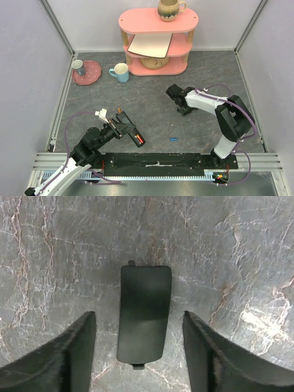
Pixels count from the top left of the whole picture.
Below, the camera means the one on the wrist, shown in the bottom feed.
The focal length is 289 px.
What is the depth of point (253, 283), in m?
0.147
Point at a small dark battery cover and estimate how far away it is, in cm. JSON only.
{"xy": [144, 311], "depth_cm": 15.2}
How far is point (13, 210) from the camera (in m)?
0.163
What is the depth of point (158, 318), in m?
0.155
